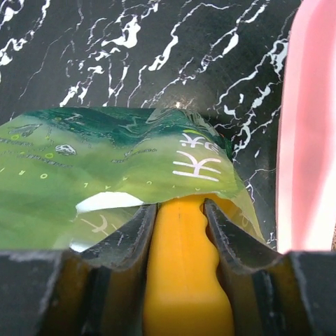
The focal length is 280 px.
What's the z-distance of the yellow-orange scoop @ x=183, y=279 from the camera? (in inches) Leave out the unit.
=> 3.1
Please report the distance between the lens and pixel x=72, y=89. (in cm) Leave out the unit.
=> 39.0
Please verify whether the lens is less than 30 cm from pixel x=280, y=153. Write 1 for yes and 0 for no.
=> 1
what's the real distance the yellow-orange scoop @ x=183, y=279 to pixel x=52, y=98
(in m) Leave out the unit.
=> 0.388
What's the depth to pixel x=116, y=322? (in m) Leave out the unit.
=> 0.062
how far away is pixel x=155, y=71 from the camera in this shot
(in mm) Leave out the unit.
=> 352
